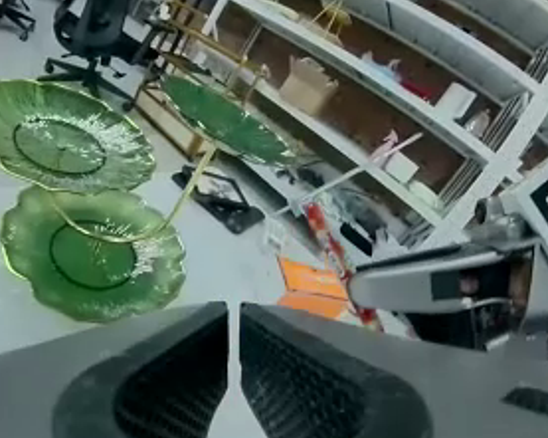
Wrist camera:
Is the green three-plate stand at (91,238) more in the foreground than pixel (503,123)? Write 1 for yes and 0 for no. 1
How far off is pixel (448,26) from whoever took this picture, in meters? 1.228 m.
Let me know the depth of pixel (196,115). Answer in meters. 0.258 m.
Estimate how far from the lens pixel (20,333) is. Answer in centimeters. 24.4 cm.
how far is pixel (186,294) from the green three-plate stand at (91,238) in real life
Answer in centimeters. 16.0 cm.
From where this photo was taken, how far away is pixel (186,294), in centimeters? 43.9 cm.
